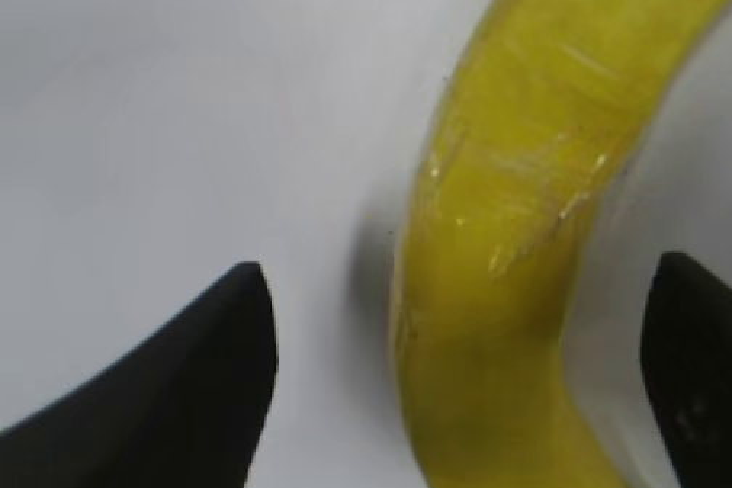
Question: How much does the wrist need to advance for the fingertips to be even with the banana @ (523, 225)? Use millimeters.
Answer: Approximately 22 mm

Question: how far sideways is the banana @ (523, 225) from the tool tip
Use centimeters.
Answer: Right: 1.3 cm

